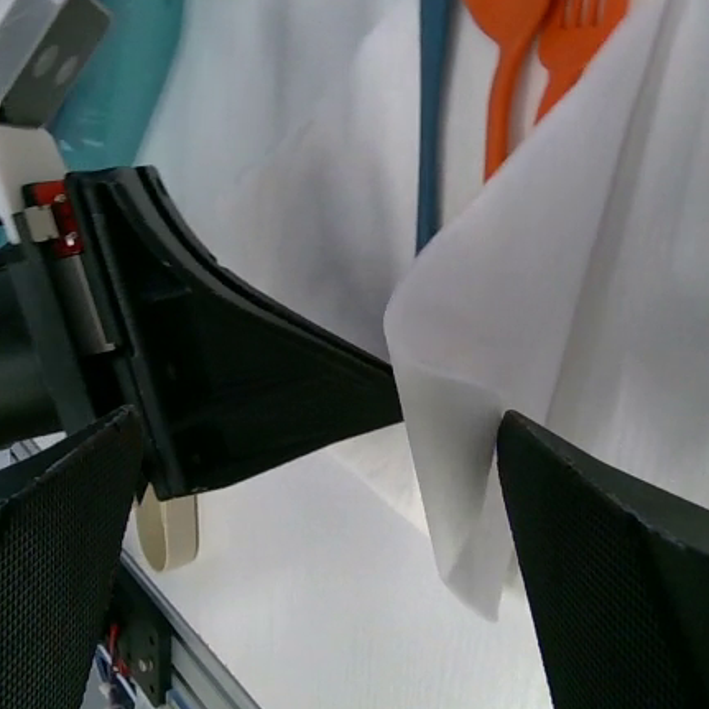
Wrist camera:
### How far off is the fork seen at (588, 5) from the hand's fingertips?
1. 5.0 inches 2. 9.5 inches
1. 5.0 inches

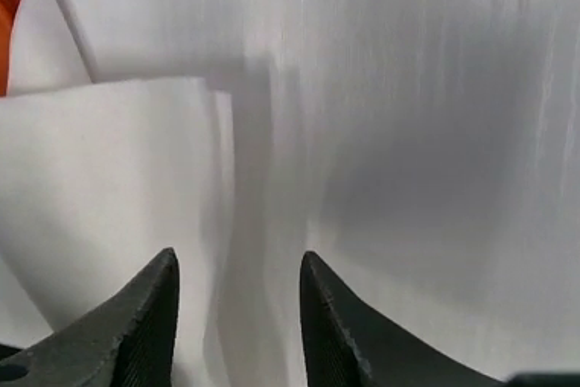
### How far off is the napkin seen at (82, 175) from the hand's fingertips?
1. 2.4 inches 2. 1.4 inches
1. 2.4 inches

